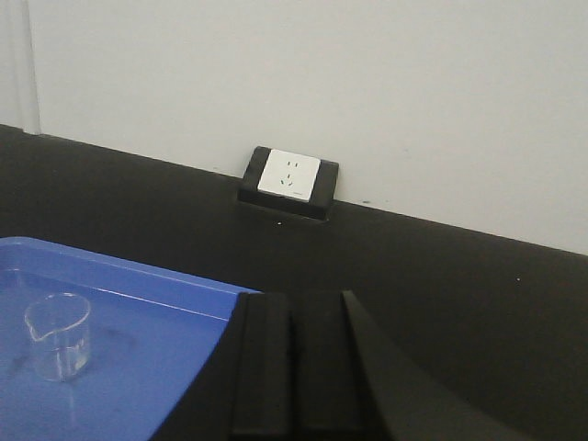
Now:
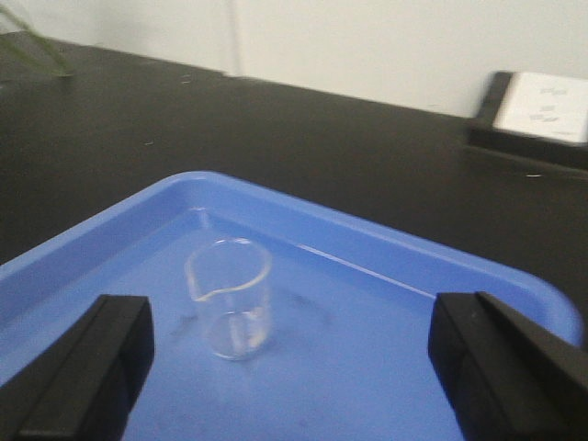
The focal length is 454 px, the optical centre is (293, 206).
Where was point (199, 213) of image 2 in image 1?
[16, 273]
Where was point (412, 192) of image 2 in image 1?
[197, 241]
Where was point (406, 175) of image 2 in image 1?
[193, 227]
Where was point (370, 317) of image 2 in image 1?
[163, 336]
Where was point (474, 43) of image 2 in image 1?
[240, 125]
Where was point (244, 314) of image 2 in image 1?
[68, 348]
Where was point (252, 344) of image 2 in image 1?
[77, 367]
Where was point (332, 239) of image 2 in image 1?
[134, 284]
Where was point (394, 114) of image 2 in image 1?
[185, 174]
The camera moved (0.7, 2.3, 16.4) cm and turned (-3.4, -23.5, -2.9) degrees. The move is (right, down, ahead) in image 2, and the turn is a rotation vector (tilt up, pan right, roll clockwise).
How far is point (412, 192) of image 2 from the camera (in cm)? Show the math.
In image 1: (197, 241)
Lens distortion: small
Corrected for the turn = (197, 241) rotated by (3.4, 23.5, 2.9) degrees = (385, 213)
Shift in x = 385 - 412 = -27 px
Pixels from centre = 385 - 293 = 92 px
Depth = (focal length * move right - pixels from centre * move ahead) / shift = (454 * 0.7 - 92 * 16.4) / (-27) = (317.8 - 1508.8) / (-27) = -1191 / (-27) = 44.1 cm
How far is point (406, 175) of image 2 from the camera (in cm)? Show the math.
In image 1: (193, 227)
Lens distortion: small
Corrected for the turn = (193, 227) rotated by (3.4, 23.5, 2.9) degrees = (382, 199)
Shift in x = 382 - 406 = -24 px
Pixels from centre = 382 - 293 = 89 px
Depth = (focal length * move right - pixels from centre * move ahead) / shift = (454 * 0.7 - 89 * 16.4) / (-24) = (317.8 - 1459.6) / (-24) = -1141.8 / (-24) = 47.6 cm
